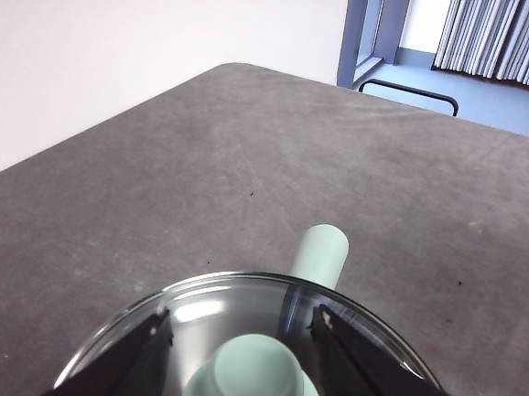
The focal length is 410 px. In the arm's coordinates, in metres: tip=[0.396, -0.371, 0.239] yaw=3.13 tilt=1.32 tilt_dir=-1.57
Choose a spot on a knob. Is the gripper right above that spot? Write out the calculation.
Knob: pixel (249, 389)
Where the gripper would land: (248, 356)
Gap right in the picture ≈ 0.000 m
Gap up in the picture ≈ -0.009 m
Picture right, in the arm's axes = (cos(yaw), sin(yaw)) = (cos(3.13), sin(3.13)) = (-1.000, 0.012)
Picture up, in the arm's axes = (-sin(yaw), cos(yaw)) = (-0.012, -1.000)
Move = gap right × picture right + gap up × picture up = 0.000 × (-1.000, 0.012) + (-0.009) × (-0.012, -1.000) = (0.000, 0.009) m
New position = tip + move = (0.396, -0.371) + (0.000, 0.009) = (0.396, -0.362) m
Distance to move = √(0.000² + 0.009²) = 0.009 m
Lined up (within 0.02 m)? 0.009 < 0.02, so yes
